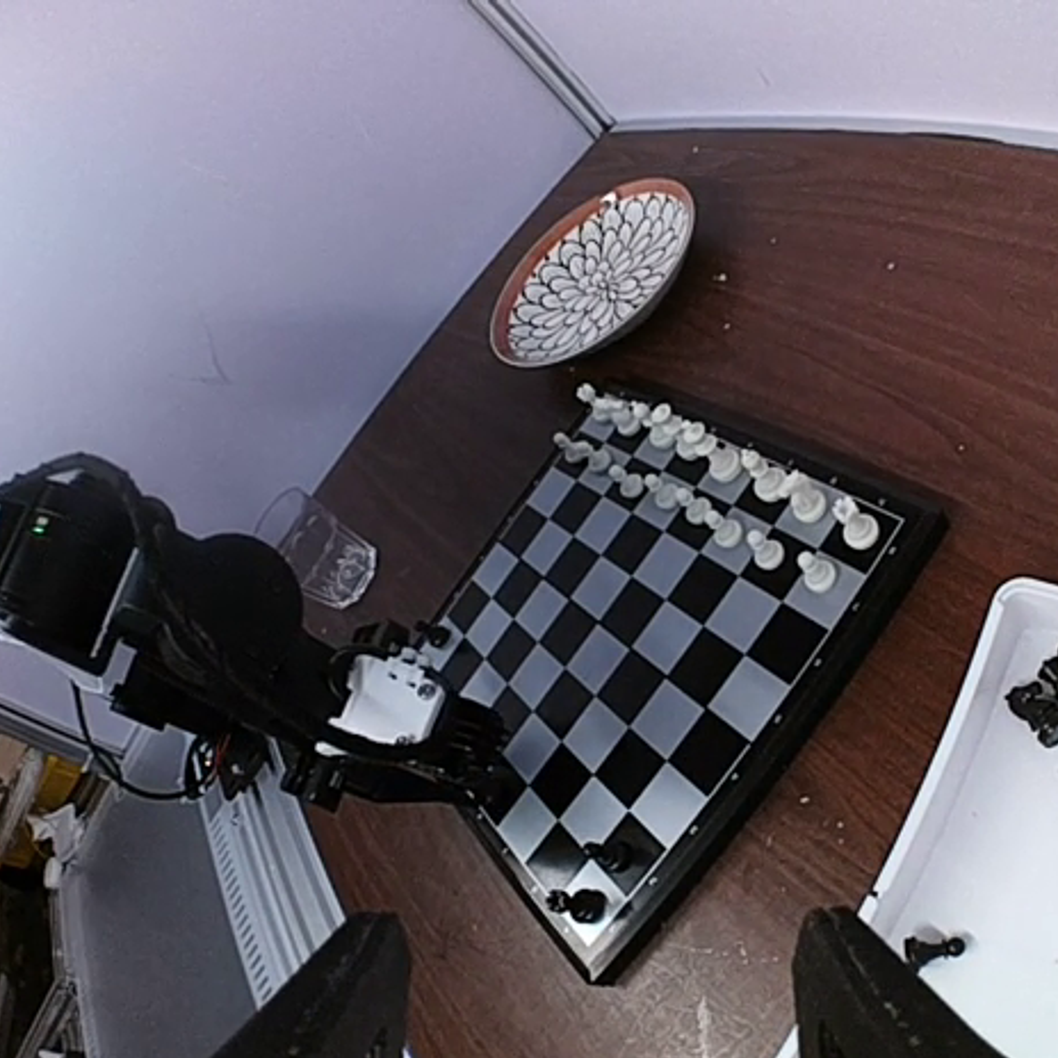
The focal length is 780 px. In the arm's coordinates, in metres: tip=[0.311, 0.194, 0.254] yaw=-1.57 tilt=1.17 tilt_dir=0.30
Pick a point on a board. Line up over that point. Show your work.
Board: pixel (660, 671)
Going straight down, the gripper lands at: (959, 982)
Error right in the picture ≈ -0.119 m
Error up in the picture ≈ 0.178 m
Picture right, in the arm's axes = (cos(yaw), sin(yaw)) = (cos(-1.57), sin(-1.57)) = (0.001, -1.000)
Picture up, in the arm's axes = (-sin(yaw), cos(yaw)) = (1.000, 0.001)
Move = error right × picture right + error up × picture up = -0.119 × (0.001, -1.000) + 0.178 × (1.000, 0.001) = (0.178, 0.119) m
Target = tip + move = (0.311, 0.194) + (0.178, 0.119) = (0.489, 0.313) m
Distance to move = √(0.178² + 0.119²) = 0.214 m
Lined up already (within 0.02 m)? 0.214 ≥ 0.02, so no
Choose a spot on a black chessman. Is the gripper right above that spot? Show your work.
Black chessman: pixel (584, 906)
Going straight down, the gripper lands at: (959, 982)
Error right in the picture ≈ -0.167 m
Error up in the picture ≈ 0.061 m
Picture right, in the arm's axes = (cos(yaw), sin(yaw)) = (cos(-1.57), sin(-1.57)) = (0.001, -1.000)
Picture up, in the arm's axes = (-sin(yaw), cos(yaw)) = (1.000, 0.001)
Move = error right × picture right + error up × picture up = -0.167 × (0.001, -1.000) + 0.061 × (1.000, 0.001) = (0.061, 0.167) m
Target = tip + move = (0.311, 0.194) + (0.061, 0.167) = (0.372, 0.361) m
Distance to move = √(0.061² + 0.167²) = 0.178 m
Lined up (within 0.02 m)? 0.178 ≥ 0.02, so no
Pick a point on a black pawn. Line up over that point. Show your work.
Black pawn: pixel (614, 856)
Going straight down, the gripper lands at: (959, 982)
Error right in the picture ≈ -0.150 m
Error up in the picture ≈ 0.085 m
Picture right, in the arm's axes = (cos(yaw), sin(yaw)) = (cos(-1.57), sin(-1.57)) = (0.001, -1.000)
Picture up, in the arm's axes = (-sin(yaw), cos(yaw)) = (1.000, 0.001)
Move = error right × picture right + error up × picture up = -0.150 × (0.001, -1.000) + 0.085 × (1.000, 0.001) = (0.085, 0.150) m
Target = tip + move = (0.311, 0.194) + (0.085, 0.150) = (0.396, 0.344) m
Distance to move = √(0.085² + 0.150²) = 0.172 m
Lined up already (within 0.02 m)? 0.172 ≥ 0.02, so no
